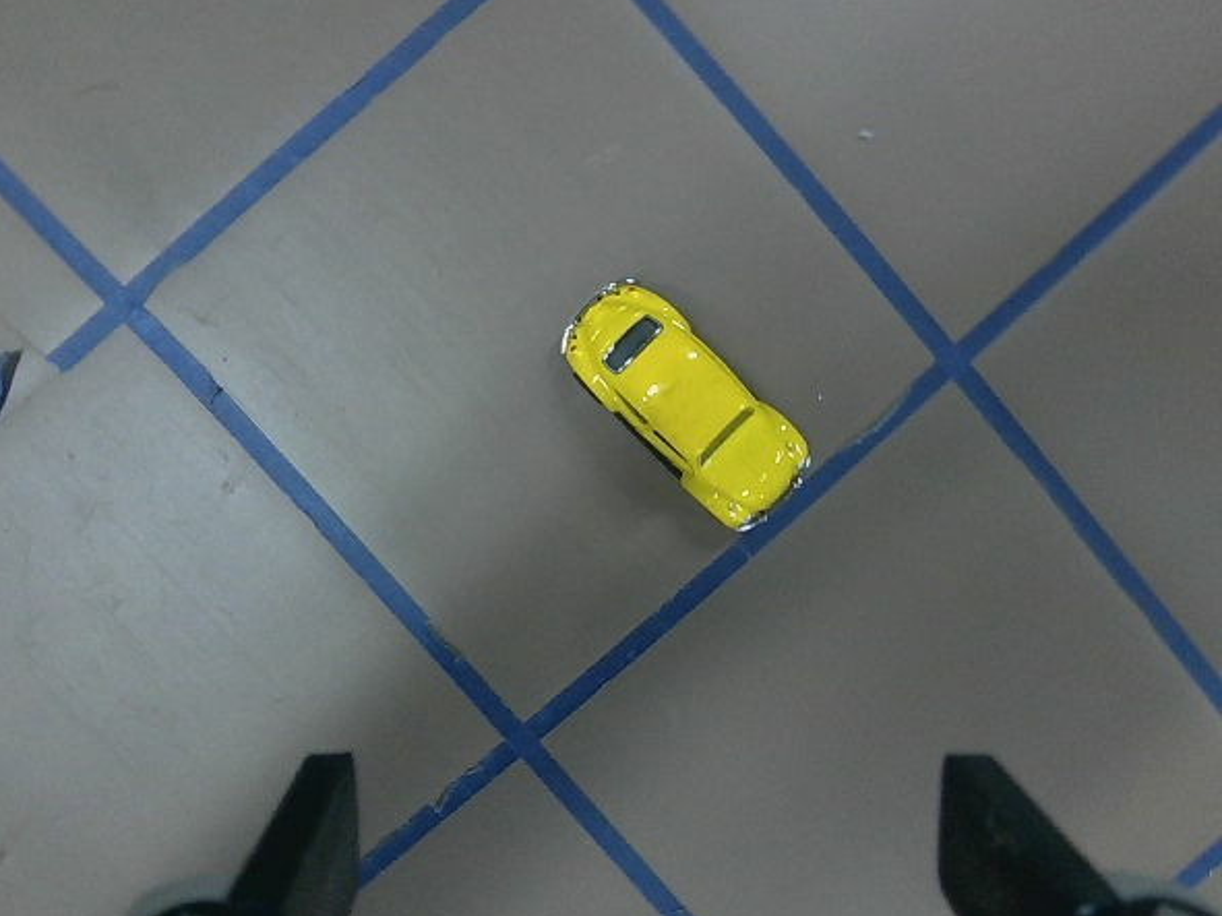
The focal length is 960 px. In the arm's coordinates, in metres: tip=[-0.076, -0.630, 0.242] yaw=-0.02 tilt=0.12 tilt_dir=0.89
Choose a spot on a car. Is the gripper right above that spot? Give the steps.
Car: at (737, 455)
Going straight down, the gripper lands at: (559, 562)
Gap right in the image ≈ 0.067 m
Gap up in the image ≈ 0.044 m
Image right, in the arm's axes = (cos(yaw), sin(yaw)) = (cos(-0.02), sin(-0.02)) = (1.000, -0.020)
Image up, in the arm's axes = (-sin(yaw), cos(yaw)) = (0.020, 1.000)
Move = gap right × image right + gap up × image up = 0.067 × (1.000, -0.020) + 0.044 × (0.020, 1.000) = (0.068, 0.043) m
New position = tip + move = (-0.076, -0.630) + (0.068, 0.043) = (-0.008, -0.587) m
Distance to move = √(0.068² + 0.043²) = 0.080 m
Lined up (within 0.02 m)? 0.080 ≥ 0.02, so no
